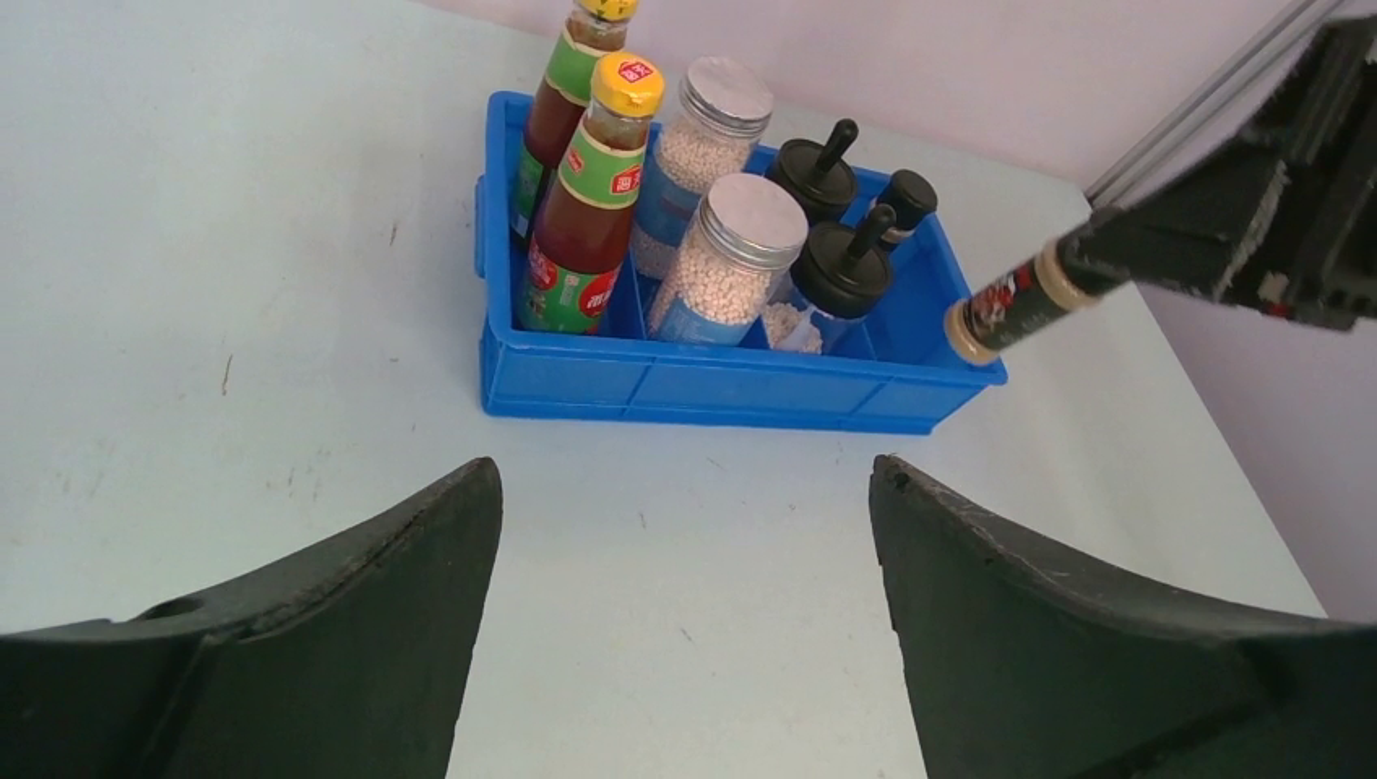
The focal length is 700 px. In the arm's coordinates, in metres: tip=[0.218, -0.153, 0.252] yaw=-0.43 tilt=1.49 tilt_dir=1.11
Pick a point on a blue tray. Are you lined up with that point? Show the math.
Blue tray: pixel (887, 388)
Where the gripper would land, going straight down: (503, 695)
Gap right in the image ≈ 0.213 m
Gap up in the image ≈ 0.193 m
Image right, in the arm's axes = (cos(yaw), sin(yaw)) = (cos(-0.43), sin(-0.43)) = (0.909, -0.417)
Image up, in the arm's axes = (-sin(yaw), cos(yaw)) = (0.417, 0.909)
Move = gap right · image right + gap up · image up = 0.213 · (0.909, -0.417) + 0.193 · (0.417, 0.909) = (0.274, 0.087) m
Target = tip + move = (0.218, -0.153) + (0.274, 0.087) = (0.492, -0.066) m
Distance to move = √(0.274² + 0.087²) = 0.287 m
Lined up (within 0.02 m)? 0.287 ≥ 0.02, so no
